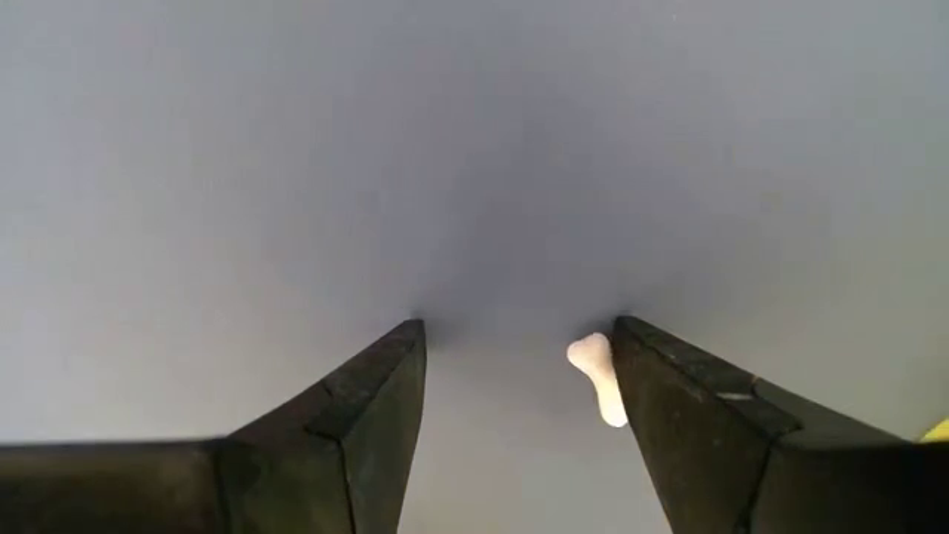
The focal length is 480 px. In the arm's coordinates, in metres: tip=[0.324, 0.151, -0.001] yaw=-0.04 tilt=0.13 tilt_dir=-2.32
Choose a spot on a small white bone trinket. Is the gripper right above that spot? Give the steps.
Small white bone trinket: at (596, 377)
Going straight down, the gripper lands at: (520, 345)
Error right in the picture ≈ 0.018 m
Error up in the picture ≈ -0.008 m
Picture right, in the arm's axes = (cos(yaw), sin(yaw)) = (cos(-0.04), sin(-0.04)) = (0.999, -0.040)
Picture up, in the arm's axes = (-sin(yaw), cos(yaw)) = (0.040, 0.999)
Move = error right × picture right + error up × picture up = 0.018 × (0.999, -0.040) + (-0.008) × (0.040, 0.999) = (0.018, -0.009) m
Target = tip + move = (0.324, 0.151) + (0.018, -0.009) = (0.342, 0.142) m
Length of the move = √(0.018² + (-0.009)²) = 0.02012 m
Lined up (within 0.02 m)? 0.02012 ≥ 0.02, so no
